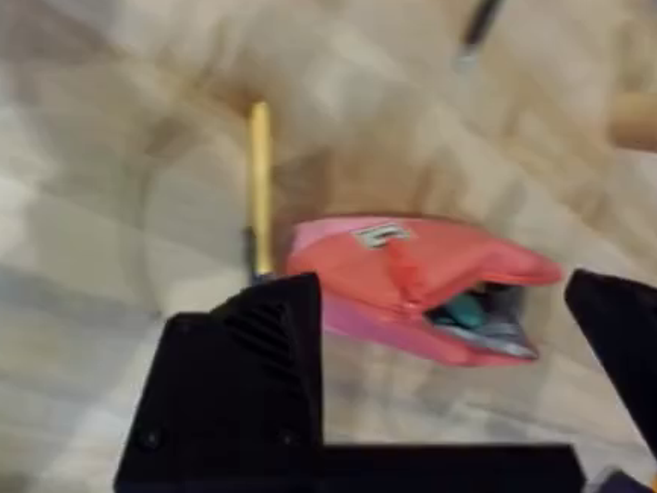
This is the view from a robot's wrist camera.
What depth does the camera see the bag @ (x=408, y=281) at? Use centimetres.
34.1 centimetres
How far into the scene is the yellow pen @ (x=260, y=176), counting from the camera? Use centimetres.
35.6 centimetres
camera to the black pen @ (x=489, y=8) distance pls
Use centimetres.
42.9 centimetres
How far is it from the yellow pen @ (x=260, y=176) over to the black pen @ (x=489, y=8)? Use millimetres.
229 millimetres
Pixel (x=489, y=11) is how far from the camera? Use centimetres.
42.9 centimetres
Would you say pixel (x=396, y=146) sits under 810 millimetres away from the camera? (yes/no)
yes
